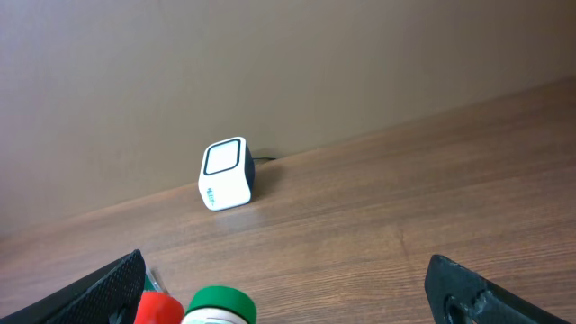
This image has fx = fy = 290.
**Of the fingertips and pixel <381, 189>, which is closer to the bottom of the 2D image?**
the fingertips

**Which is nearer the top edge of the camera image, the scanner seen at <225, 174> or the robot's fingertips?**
the scanner seen at <225, 174>

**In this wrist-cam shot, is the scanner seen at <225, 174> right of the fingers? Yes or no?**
no

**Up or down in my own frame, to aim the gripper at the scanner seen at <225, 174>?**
down

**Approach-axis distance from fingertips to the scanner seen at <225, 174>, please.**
37.9cm

